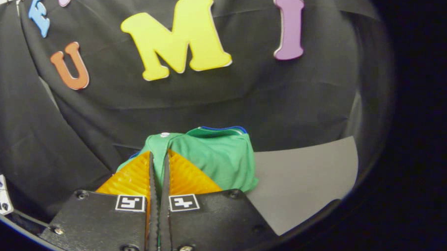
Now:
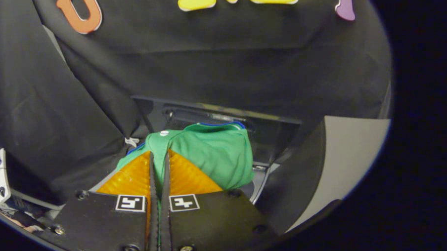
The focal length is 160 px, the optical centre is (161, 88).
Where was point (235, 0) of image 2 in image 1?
[182, 71]
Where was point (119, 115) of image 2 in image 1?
[105, 156]
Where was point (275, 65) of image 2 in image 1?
[223, 114]
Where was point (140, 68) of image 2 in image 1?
[120, 119]
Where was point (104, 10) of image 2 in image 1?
[90, 73]
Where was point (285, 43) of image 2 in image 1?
[228, 96]
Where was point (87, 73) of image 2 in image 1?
[78, 121]
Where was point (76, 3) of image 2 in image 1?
[67, 63]
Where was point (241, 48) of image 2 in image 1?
[192, 104]
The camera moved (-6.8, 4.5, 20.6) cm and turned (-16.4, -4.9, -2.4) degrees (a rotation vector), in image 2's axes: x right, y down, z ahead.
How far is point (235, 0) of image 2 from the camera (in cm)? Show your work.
Match in image 1: (182, 71)
Lens distortion: too large to triangulate
Depth by eye ≈ 35.4 cm
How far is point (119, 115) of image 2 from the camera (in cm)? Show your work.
Match in image 1: (105, 156)
Lens distortion: too large to triangulate
Depth by eye ≈ 116.3 cm
